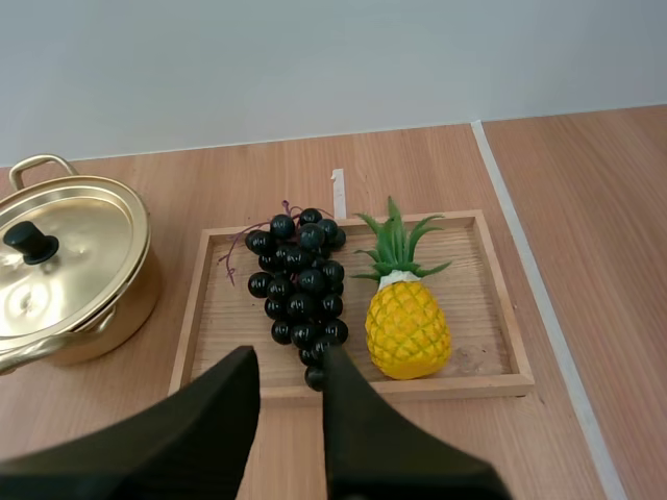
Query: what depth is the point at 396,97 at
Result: ~17.5 inches.
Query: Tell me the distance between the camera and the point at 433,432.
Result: ~11.3 inches.
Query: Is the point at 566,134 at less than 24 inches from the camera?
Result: Yes.
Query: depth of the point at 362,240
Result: ~14.9 inches.
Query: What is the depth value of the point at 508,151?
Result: ~17.3 inches.
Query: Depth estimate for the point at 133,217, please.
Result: ~13.2 inches.
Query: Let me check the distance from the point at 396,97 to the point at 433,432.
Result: ~13.4 inches.
